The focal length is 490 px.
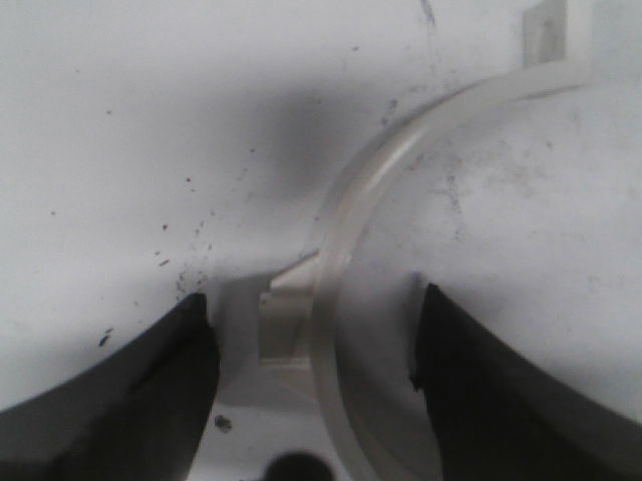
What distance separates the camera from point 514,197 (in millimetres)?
128

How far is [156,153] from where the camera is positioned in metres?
0.126

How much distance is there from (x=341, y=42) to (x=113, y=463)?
10.2cm

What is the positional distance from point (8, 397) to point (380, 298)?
0.101 m

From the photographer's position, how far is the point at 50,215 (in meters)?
0.126

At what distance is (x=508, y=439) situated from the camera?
7.7cm

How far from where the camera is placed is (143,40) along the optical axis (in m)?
0.123

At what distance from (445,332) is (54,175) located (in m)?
0.103

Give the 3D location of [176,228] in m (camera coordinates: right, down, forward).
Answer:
(-0.038, 0.003, 0.127)

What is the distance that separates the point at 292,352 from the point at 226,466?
0.129ft

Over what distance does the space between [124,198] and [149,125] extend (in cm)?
2.0

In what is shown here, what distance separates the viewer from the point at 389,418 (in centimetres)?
13.2

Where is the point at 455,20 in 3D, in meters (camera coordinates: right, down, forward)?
(0.034, -0.050, 0.124)

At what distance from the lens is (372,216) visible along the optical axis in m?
0.128

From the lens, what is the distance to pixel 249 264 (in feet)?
0.420

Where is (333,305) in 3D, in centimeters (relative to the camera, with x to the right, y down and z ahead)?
(0.3, 2.2, 12.2)

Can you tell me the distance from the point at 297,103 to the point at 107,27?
0.165 ft

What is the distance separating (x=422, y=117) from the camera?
0.411ft
